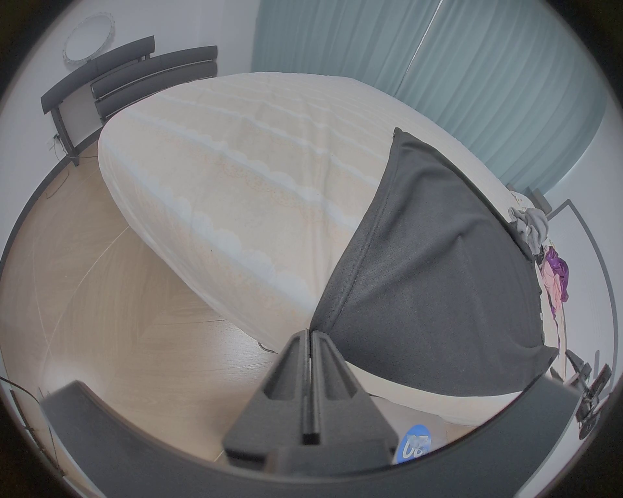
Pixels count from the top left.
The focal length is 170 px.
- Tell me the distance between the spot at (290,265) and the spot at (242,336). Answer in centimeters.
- about 45 centimetres
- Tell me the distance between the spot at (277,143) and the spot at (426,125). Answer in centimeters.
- about 79 centimetres
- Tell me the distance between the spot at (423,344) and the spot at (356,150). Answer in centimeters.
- about 24 centimetres
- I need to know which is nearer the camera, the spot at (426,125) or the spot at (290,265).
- the spot at (290,265)
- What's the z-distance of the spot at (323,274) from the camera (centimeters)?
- about 12 centimetres
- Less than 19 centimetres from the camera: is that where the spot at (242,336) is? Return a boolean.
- false
